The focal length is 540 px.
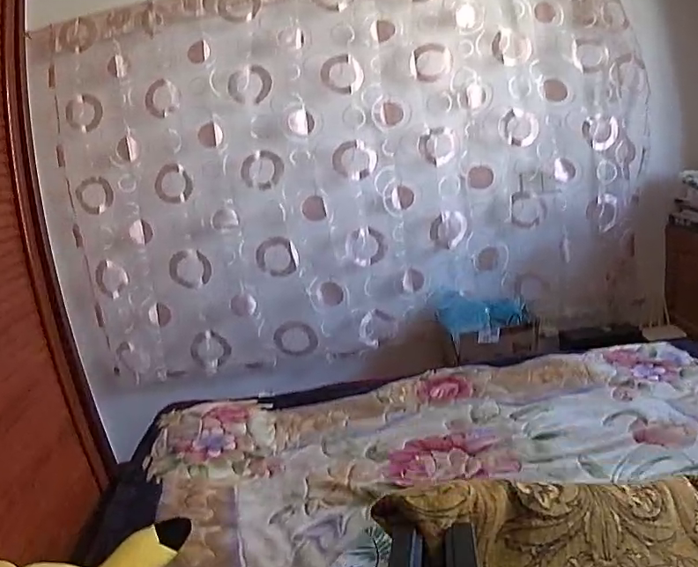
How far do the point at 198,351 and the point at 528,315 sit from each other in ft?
3.964

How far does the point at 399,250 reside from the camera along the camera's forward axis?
77.32 inches

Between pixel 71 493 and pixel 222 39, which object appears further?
pixel 222 39

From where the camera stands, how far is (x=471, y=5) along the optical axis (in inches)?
70.80

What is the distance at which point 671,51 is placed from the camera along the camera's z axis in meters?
1.843

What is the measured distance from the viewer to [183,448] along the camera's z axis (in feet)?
3.681

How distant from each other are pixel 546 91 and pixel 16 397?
1.889 m

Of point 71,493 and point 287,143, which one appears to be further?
point 287,143

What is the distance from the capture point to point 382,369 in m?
2.029

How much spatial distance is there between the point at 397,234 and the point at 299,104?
58.8cm

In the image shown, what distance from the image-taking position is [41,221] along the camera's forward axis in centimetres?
98.2

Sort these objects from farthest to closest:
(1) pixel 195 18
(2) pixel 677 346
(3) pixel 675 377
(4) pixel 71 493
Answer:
(1) pixel 195 18
(2) pixel 677 346
(3) pixel 675 377
(4) pixel 71 493

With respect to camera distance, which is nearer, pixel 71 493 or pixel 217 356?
pixel 71 493

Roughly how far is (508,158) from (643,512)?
1908 mm

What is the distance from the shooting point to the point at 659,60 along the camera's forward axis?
1850mm

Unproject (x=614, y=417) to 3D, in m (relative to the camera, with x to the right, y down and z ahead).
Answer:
(0.566, 0.272, 1.039)

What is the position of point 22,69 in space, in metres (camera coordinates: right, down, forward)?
(-0.665, -0.468, 0.902)

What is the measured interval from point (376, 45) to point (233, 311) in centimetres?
107.4

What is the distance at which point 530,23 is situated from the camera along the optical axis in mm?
1812

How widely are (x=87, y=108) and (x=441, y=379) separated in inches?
62.24

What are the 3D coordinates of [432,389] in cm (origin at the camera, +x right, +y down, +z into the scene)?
(19.9, 25.3, 127.7)

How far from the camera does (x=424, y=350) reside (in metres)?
2.028

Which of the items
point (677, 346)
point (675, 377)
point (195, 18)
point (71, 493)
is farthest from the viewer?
point (195, 18)
